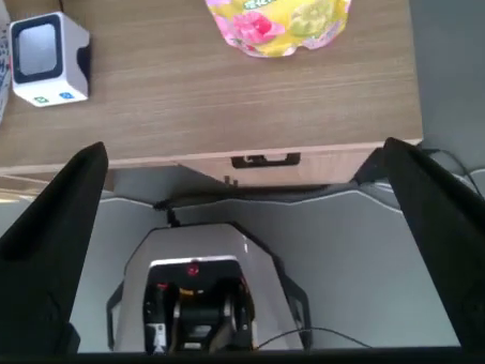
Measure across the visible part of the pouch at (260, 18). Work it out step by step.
Actual size ≈ 16.3 cm
Endpoints: (213, 18), (347, 18)
Size in the image = 347 − 213 = 134 px
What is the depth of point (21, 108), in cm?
56.3
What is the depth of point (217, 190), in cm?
120.8
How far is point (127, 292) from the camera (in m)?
1.064
